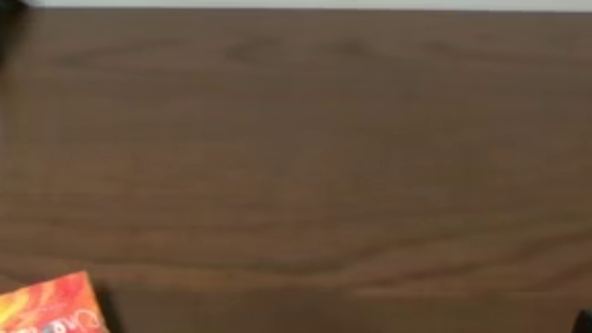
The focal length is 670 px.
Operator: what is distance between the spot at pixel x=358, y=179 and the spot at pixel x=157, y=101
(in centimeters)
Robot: 15.5 centimeters
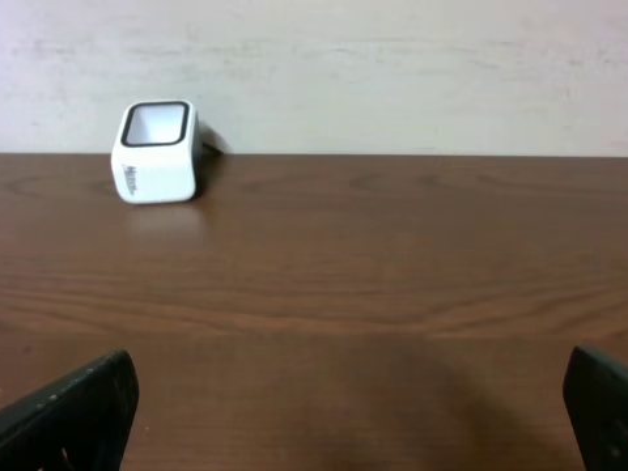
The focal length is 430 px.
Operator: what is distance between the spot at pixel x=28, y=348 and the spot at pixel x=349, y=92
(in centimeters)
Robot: 43.4 centimeters
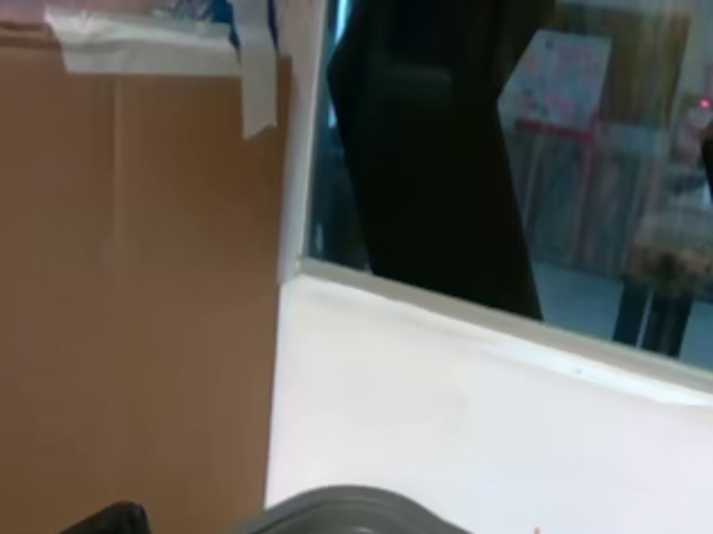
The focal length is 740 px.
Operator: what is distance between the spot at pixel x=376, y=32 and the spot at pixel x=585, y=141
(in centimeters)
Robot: 25.4 centimeters
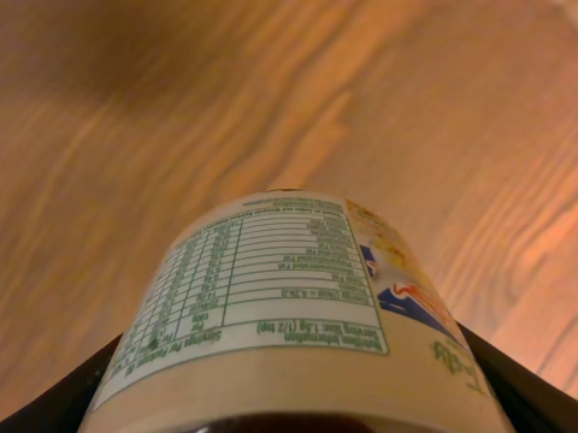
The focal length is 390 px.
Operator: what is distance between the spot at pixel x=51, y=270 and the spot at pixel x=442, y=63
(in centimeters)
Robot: 29.2 centimeters
